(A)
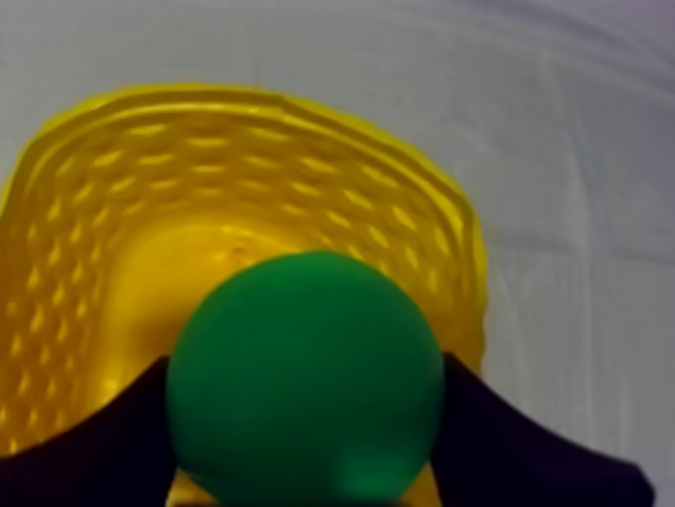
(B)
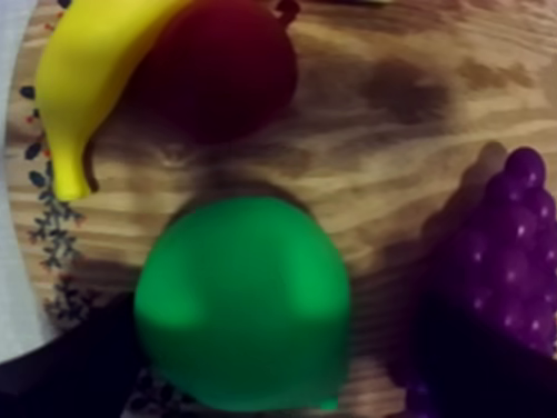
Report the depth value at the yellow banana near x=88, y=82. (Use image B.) approximately 113 mm
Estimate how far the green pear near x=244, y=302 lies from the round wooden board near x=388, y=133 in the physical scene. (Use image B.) approximately 93 mm
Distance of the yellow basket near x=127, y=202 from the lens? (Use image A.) approximately 231 mm
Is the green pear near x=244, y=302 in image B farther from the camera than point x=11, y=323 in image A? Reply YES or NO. NO
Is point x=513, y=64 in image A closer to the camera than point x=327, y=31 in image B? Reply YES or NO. NO
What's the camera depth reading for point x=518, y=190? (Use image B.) approximately 135 mm
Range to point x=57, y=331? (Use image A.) approximately 200 mm
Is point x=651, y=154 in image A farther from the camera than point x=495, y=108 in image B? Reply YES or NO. YES
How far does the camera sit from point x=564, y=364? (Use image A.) approximately 292 mm
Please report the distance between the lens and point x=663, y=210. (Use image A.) approximately 352 mm
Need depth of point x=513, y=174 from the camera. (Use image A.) approximately 324 mm
